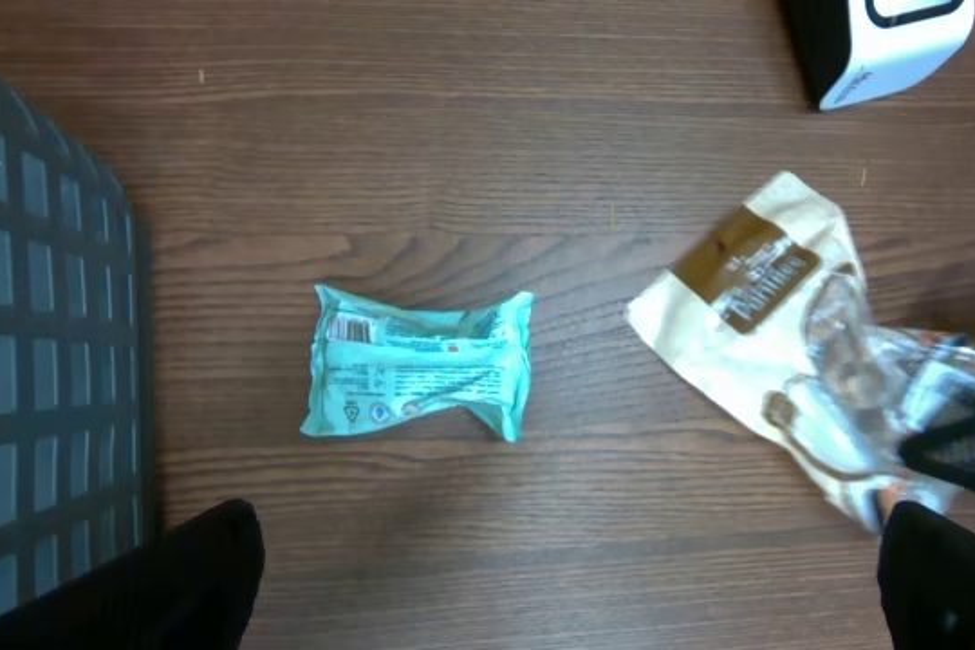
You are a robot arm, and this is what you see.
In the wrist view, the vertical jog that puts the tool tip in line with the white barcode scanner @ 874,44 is 3 inches up.
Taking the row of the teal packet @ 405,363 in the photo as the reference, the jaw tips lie below it.
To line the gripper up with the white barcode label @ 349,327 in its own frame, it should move 5 inches left and 3 inches down.
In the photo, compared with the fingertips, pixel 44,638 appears lower.
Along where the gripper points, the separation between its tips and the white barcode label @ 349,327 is 9 inches.
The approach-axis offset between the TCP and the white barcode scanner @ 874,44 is 12 inches.
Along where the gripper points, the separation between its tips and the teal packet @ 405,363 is 8 inches.
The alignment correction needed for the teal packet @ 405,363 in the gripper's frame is 3 inches left and 3 inches down.
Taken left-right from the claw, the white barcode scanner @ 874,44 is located 7 inches right.
